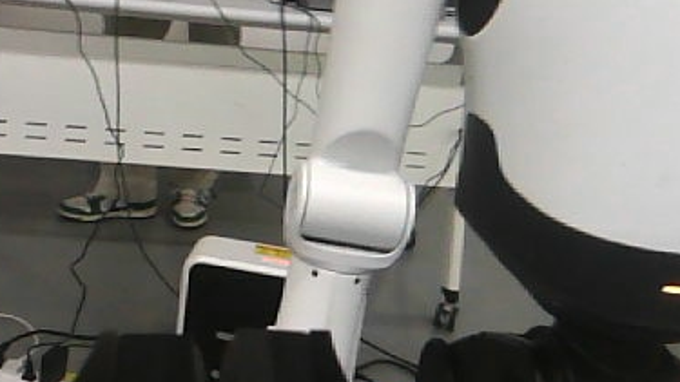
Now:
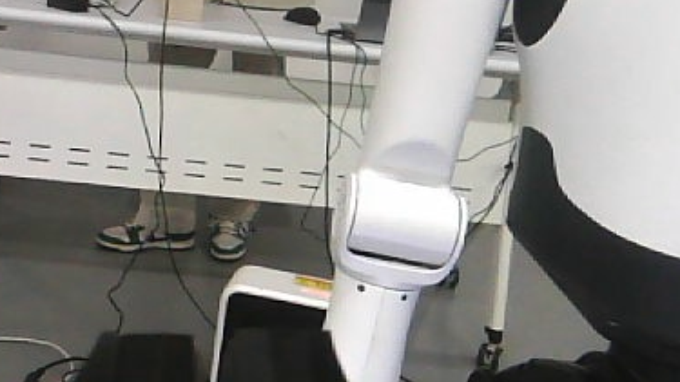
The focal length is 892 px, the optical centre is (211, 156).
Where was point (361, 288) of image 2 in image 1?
[315, 274]
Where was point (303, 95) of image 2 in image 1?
[259, 64]
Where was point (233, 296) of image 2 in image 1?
[195, 266]
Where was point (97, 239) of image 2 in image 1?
[57, 210]
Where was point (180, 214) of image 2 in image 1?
[140, 184]
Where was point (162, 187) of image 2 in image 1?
[121, 159]
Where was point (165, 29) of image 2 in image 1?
[118, 2]
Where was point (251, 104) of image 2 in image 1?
[207, 73]
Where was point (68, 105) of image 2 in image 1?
[22, 79]
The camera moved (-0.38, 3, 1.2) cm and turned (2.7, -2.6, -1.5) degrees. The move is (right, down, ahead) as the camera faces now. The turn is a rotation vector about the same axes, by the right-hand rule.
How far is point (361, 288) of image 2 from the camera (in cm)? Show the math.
Match in image 1: (315, 274)
Lens distortion: small
With the camera's turn undone = (315, 274) rotated by (-2.7, 2.6, 1.5) degrees = (353, 321)
Disparity in y = 321 - 288 = 33 px
Pixels from centre = 321 - 156 = 165 px
Depth = (focal length × move down - pixels from centre × move ahead) / disparity = (892 × 3 - 165 × 1.2) / 33 = (2676 - 198) / 33 = 2478 / 33 = 75.1 cm
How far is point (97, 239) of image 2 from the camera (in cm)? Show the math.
Match in image 1: (57, 210)
Lens distortion: small
With the camera's turn undone = (57, 210) rotated by (-2.7, 2.6, 1.5) degrees = (96, 248)
Disparity in y = 248 - 239 = 9 px, too small to triangulate
Estimated depth ≈ 276.9 cm
